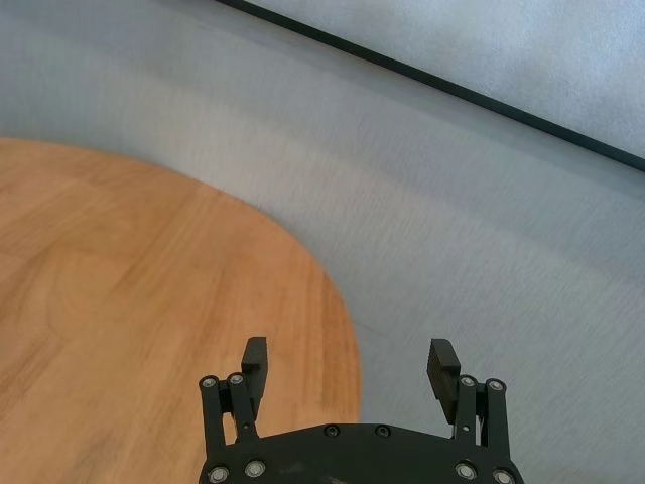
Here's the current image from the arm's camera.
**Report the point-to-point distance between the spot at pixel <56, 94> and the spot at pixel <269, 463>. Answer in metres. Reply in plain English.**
The real-world distance between the spot at pixel <56, 94> and the spot at pixel <269, 463> is approximately 0.700 metres.

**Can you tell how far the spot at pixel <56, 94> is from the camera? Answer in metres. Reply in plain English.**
In camera coordinates, the spot at pixel <56, 94> has a depth of 0.604 metres.

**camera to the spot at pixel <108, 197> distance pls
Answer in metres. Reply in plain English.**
The spot at pixel <108, 197> is at a depth of 0.476 metres.

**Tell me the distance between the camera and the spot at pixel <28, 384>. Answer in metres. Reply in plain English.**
From the lens, the spot at pixel <28, 384> is about 0.255 metres away.

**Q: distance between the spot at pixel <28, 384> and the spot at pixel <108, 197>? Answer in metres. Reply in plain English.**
The distance from the spot at pixel <28, 384> to the spot at pixel <108, 197> is 0.274 metres.

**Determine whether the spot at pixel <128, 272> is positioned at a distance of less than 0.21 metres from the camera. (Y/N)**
N

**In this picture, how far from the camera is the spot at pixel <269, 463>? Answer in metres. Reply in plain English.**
From the viewpoint of this photo, the spot at pixel <269, 463> is 0.101 metres away.

